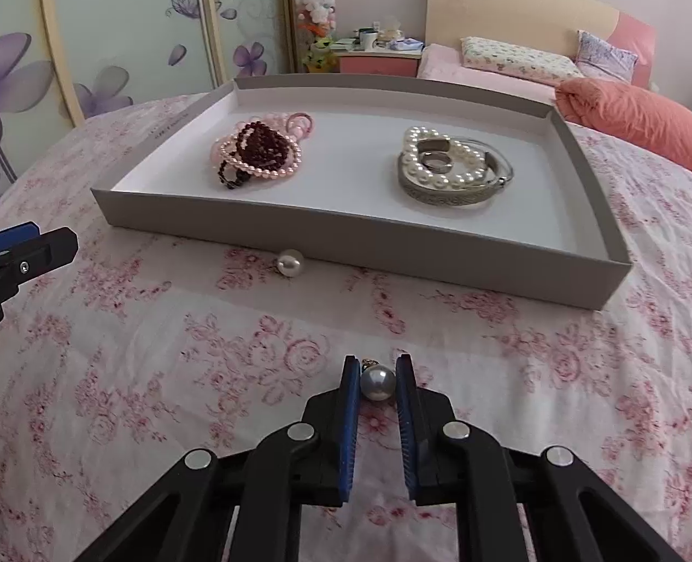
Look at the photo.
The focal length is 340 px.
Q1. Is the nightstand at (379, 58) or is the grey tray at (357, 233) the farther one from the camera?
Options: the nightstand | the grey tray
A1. the nightstand

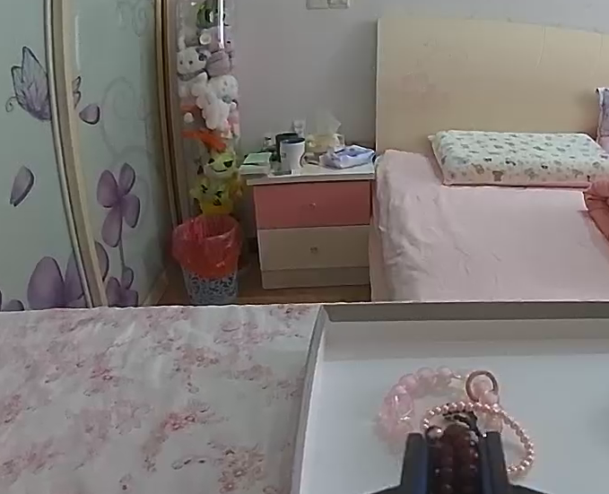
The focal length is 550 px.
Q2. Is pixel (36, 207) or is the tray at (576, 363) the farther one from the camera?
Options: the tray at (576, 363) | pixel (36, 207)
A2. pixel (36, 207)

